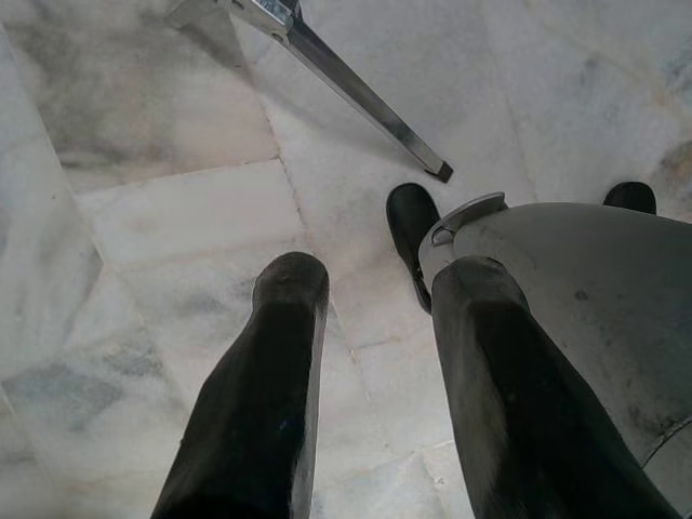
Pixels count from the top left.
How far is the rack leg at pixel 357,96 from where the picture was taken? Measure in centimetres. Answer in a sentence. In this image, the depth of the rack leg at pixel 357,96 is roughly 36.6 centimetres.
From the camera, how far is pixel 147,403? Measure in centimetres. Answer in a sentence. Pixel 147,403 sits 62.6 centimetres from the camera.
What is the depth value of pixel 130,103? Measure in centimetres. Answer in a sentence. From the viewpoint of this photo, pixel 130,103 is 55.5 centimetres away.
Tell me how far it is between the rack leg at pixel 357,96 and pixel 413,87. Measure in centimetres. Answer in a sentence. Pixel 413,87 lies at a distance from the rack leg at pixel 357,96 of about 21.5 centimetres.
